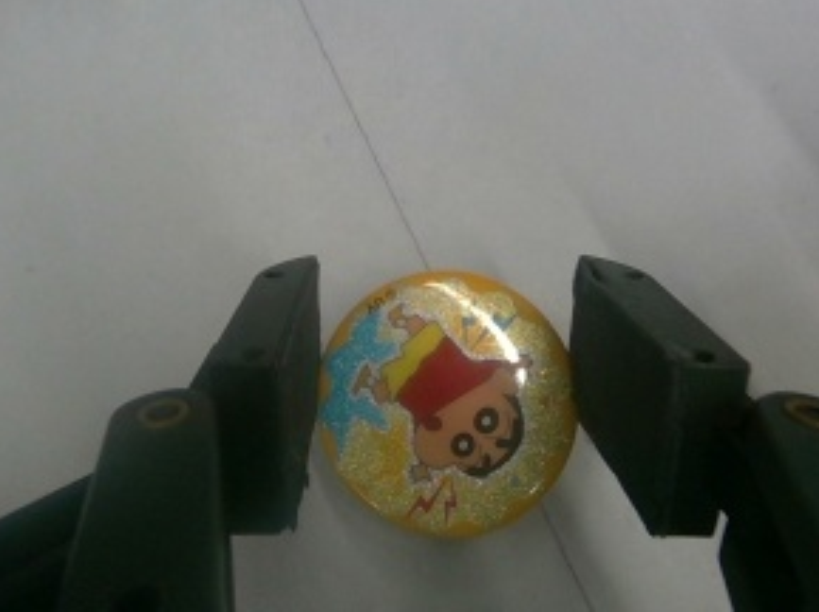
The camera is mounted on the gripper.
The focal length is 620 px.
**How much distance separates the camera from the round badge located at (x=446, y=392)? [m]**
0.084 meters.

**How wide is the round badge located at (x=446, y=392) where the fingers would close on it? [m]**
0.035 meters.

